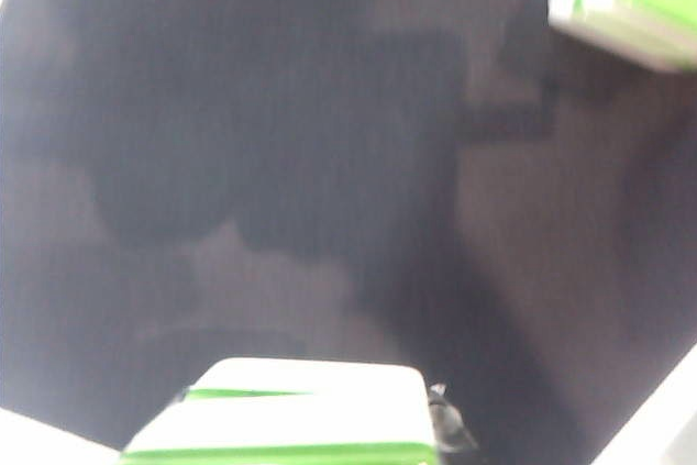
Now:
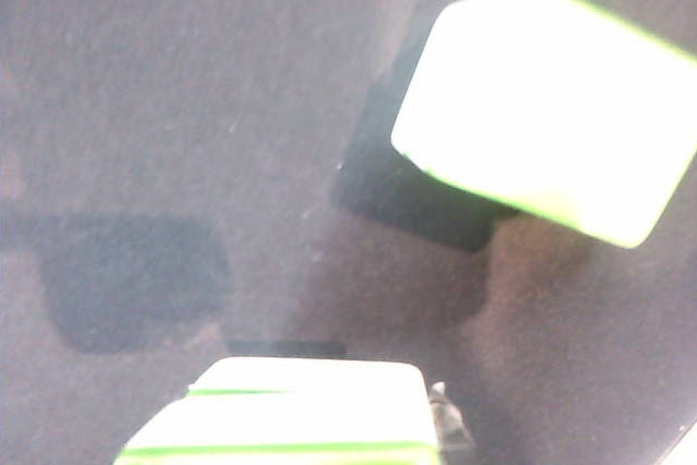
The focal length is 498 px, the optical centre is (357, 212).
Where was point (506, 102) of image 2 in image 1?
out of view
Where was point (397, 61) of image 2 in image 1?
out of view
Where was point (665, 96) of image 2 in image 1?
out of view
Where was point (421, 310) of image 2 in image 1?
[553, 156]
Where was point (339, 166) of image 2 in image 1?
[500, 29]
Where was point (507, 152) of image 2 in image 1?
out of view
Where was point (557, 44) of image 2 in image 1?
out of view
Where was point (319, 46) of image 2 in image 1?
out of view
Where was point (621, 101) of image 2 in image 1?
out of view
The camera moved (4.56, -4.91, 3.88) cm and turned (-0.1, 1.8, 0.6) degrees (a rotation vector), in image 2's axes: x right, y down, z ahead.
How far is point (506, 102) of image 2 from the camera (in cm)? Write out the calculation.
In image 1: out of view, so can't triangulate
Depth by eye ≈ 8.3 cm
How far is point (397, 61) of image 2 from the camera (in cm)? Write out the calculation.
In image 1: out of view, so can't triangulate
Depth by eye ≈ 12.1 cm
